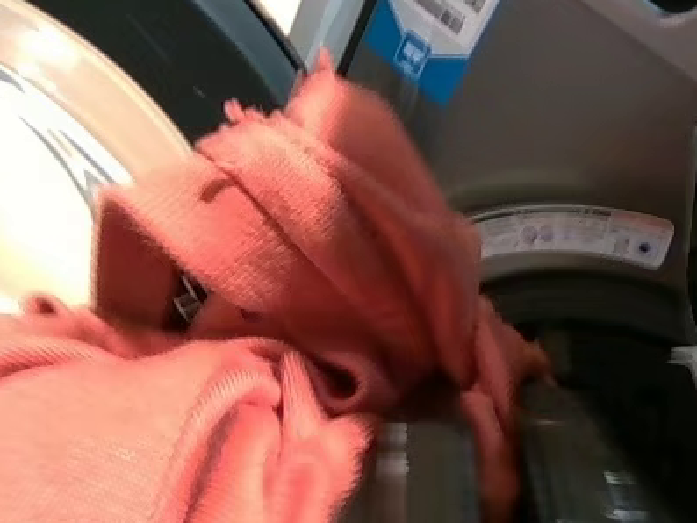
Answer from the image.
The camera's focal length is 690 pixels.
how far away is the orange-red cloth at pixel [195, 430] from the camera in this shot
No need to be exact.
9 cm
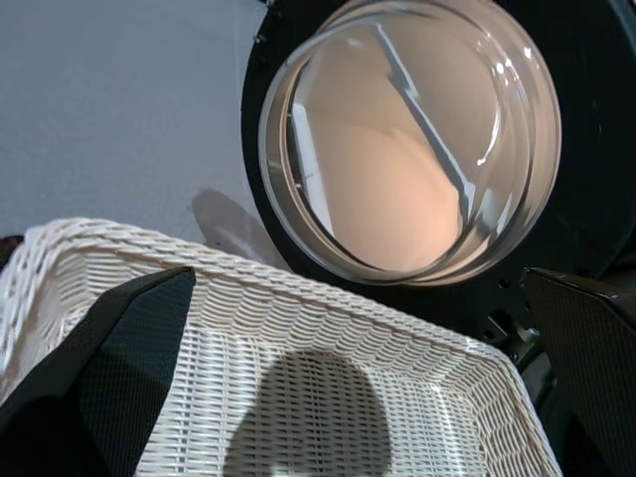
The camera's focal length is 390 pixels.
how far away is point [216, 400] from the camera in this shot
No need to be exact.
27 cm
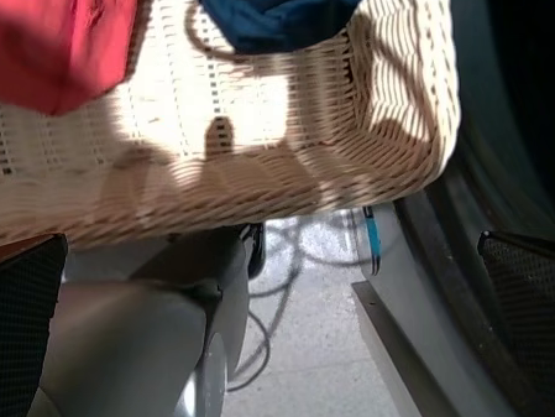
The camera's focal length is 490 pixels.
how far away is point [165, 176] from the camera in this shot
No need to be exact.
27 cm
